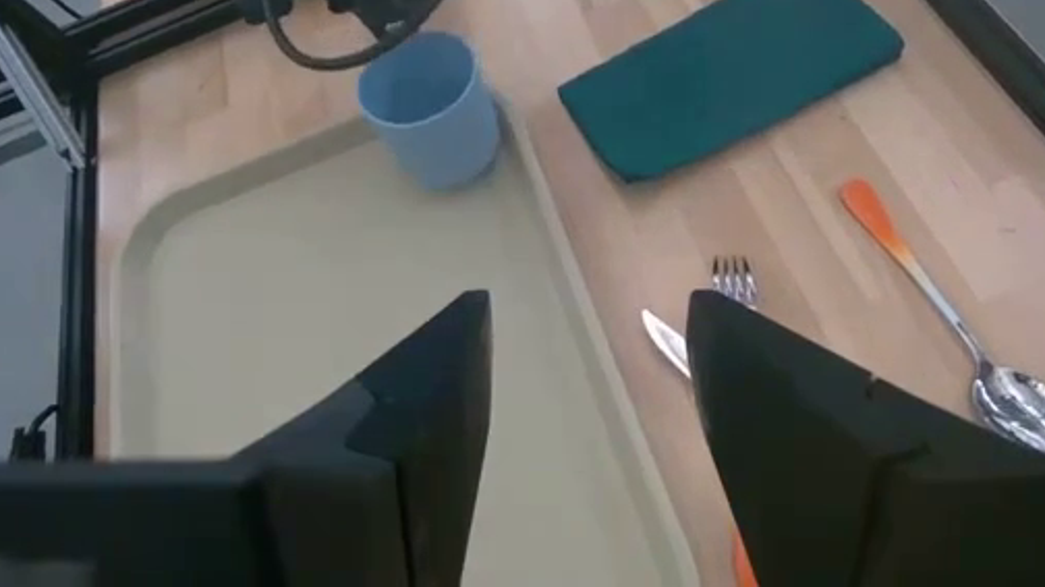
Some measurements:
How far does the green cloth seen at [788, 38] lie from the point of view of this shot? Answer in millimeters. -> 511 millimeters
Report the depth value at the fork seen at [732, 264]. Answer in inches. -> 17.8 inches
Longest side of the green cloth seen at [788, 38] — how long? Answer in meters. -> 0.230 meters
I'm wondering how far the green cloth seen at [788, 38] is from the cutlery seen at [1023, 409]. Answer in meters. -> 0.292 meters
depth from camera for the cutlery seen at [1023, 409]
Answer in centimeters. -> 36.3 centimeters
